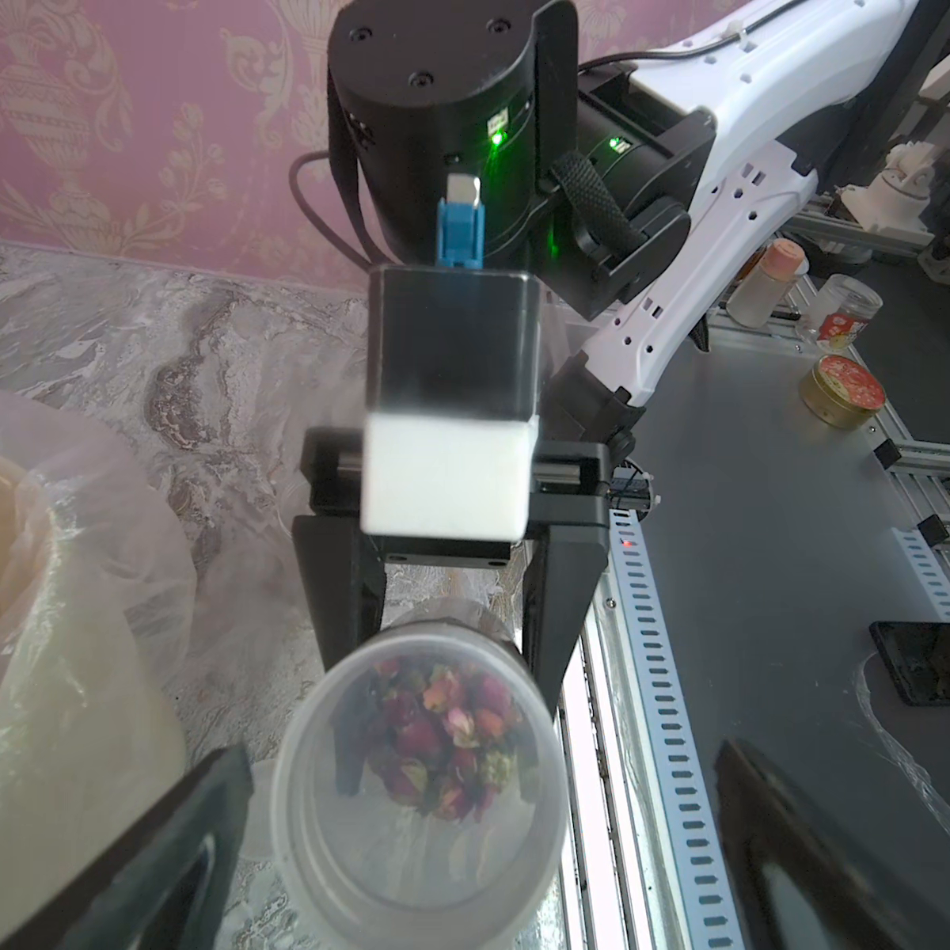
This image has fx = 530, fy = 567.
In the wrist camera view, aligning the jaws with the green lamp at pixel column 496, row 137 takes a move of 0.4 cm right and 9.8 cm up.
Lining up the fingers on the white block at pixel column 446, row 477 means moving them 0.7 cm left and 4.4 cm up.
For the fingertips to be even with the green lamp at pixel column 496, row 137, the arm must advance 11.1 cm.
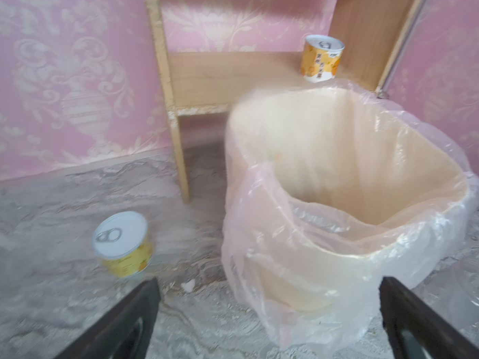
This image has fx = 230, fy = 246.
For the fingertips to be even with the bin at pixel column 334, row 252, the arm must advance 4.7 cm.
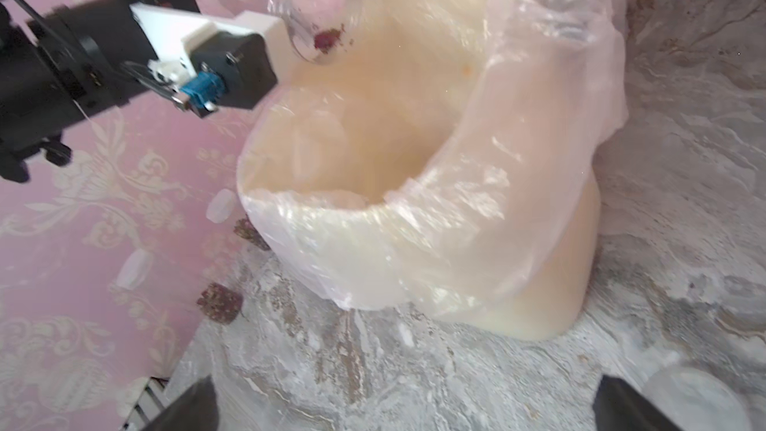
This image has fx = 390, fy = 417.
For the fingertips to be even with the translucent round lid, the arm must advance 12.3 cm.
